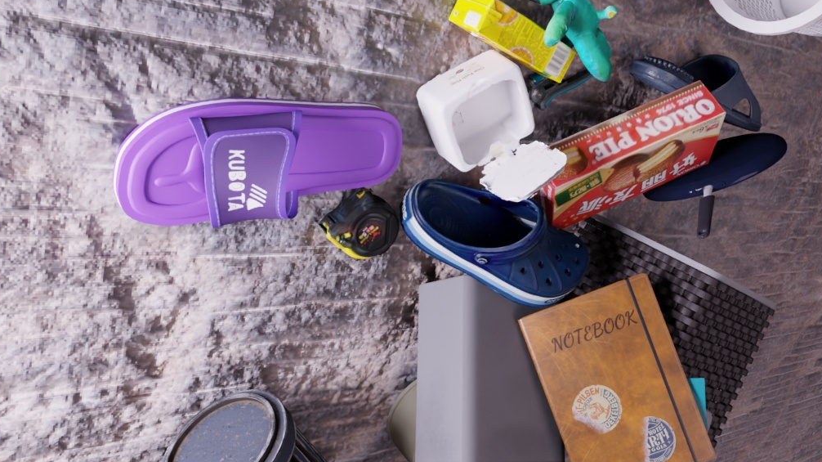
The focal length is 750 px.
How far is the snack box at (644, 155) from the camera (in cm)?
92.5
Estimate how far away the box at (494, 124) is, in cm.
78.9
